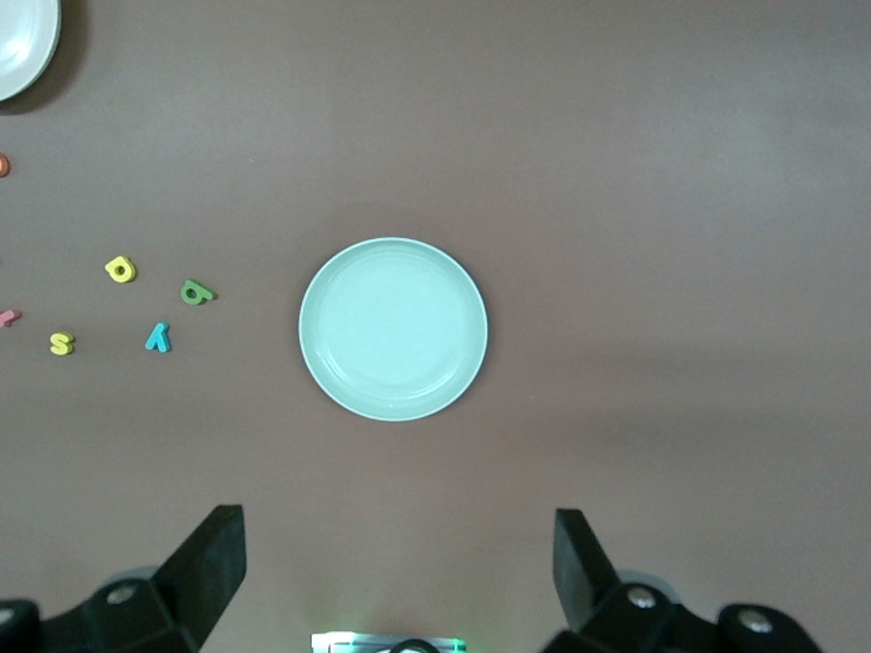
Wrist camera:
<question>Can you estimate how wide the blue plate at (x=391, y=316) actually is? A rough figure will do.</question>
<answer>197 mm.</answer>
<question>Along the viewing direction, how far away is the blue plate at (x=391, y=316)? A rough figure will do.</question>
<answer>572 mm.</answer>
